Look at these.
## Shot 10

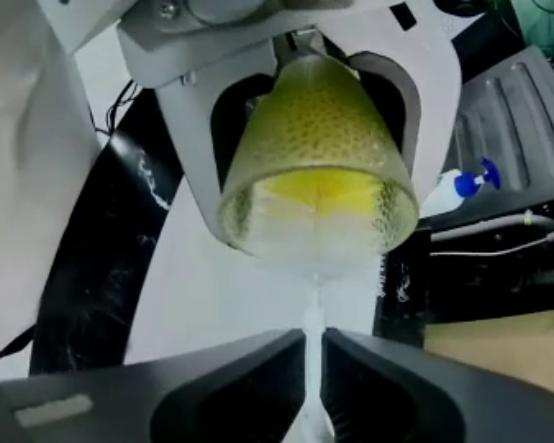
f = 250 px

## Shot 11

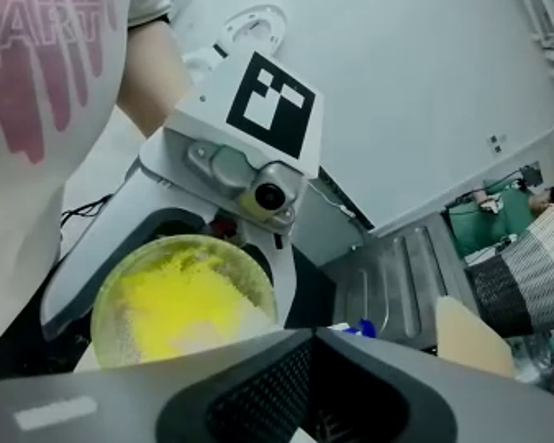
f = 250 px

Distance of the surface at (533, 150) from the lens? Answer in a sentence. In this image, the depth of the surface at (533, 150) is roughly 58.3 inches.
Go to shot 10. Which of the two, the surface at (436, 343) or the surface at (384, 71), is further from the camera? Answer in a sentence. Checking the surface at (436, 343) against the surface at (384, 71), the farther from the camera turns out to be the surface at (436, 343).
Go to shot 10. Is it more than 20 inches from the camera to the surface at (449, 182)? No.
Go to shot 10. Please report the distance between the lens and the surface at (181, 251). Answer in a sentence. The surface at (181, 251) is at a depth of 10.2 inches.
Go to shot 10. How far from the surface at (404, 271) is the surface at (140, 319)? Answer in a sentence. The estimated distance from the surface at (404, 271) to the surface at (140, 319) is 14.3 inches.
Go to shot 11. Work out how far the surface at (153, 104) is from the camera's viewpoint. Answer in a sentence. The surface at (153, 104) has a depth from the camera of 10.1 inches.
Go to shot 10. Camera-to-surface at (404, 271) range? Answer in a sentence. Looking through the camera, the surface at (404, 271) is about 14.3 inches away.
